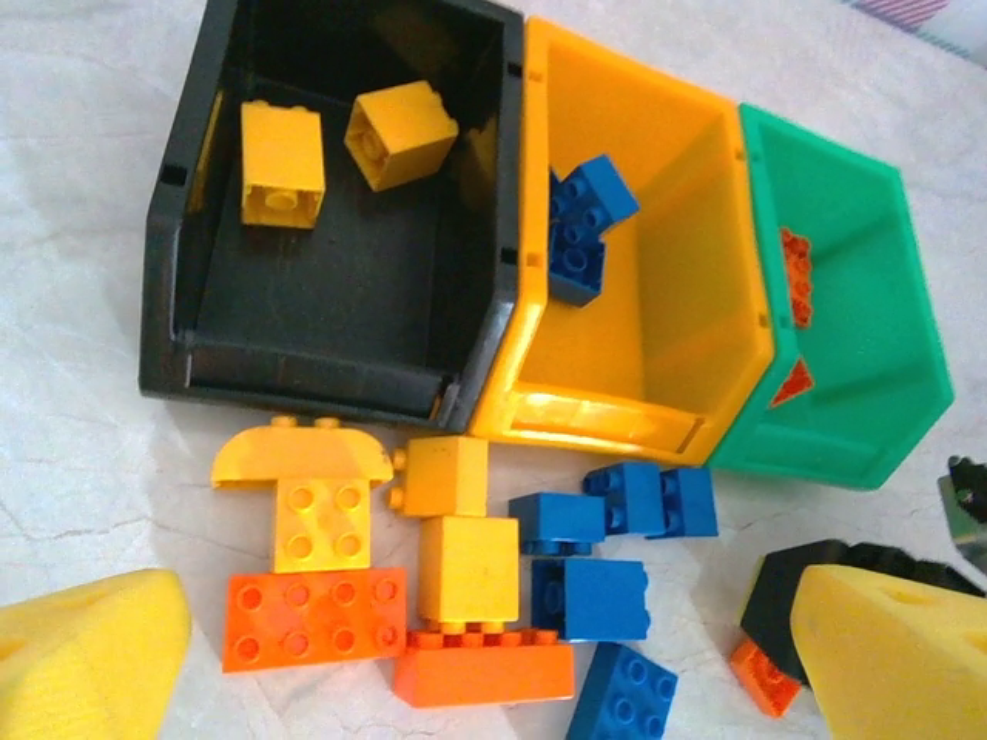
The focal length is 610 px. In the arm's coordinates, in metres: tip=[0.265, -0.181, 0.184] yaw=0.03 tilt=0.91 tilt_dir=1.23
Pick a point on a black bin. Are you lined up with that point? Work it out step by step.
Black bin: pixel (309, 383)
Spot straight below the gripper: (319, 604)
Gap right in the image: about -0.014 m
Gap up in the image: about 0.076 m
Image right, in the arm's axes = (cos(yaw), sin(yaw)) = (cos(0.03), sin(0.03)) = (1.000, 0.030)
Image up, in the arm's axes = (-sin(yaw), cos(yaw)) = (-0.030, 1.000)
Move = gap right * image right + gap up * image up = -0.014 * (1.000, 0.030) + 0.076 * (-0.030, 1.000) = (-0.016, 0.076) m
Goal = tip + move = (0.265, -0.181) + (-0.016, 0.076) = (0.249, -0.105) m
Distance to move = sqrt((-0.016)^2 + 0.076^2) = 0.078 m
Lined up (within 0.02 m)? 0.078 >= 0.02, so no
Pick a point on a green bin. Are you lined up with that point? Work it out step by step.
Green bin: pixel (864, 355)
Spot straight below the gripper: (319, 604)
Gap right in the image: about 0.284 m
Gap up in the image: about 0.131 m
Image right, in the arm's axes = (cos(yaw), sin(yaw)) = (cos(0.03), sin(0.03)) = (1.000, 0.030)
Image up, in the arm's axes = (-sin(yaw), cos(yaw)) = (-0.030, 1.000)
Move = gap right * image right + gap up * image up = 0.284 * (1.000, 0.030) + 0.131 * (-0.030, 1.000) = (0.280, 0.140) m
Goal = tip + move = (0.265, -0.181) + (0.280, 0.140) = (0.545, -0.041) m
Distance to move = sqrt(0.280^2 + 0.140^2) = 0.313 m
Lined up (within 0.02 m)? 0.313 >= 0.02, so no
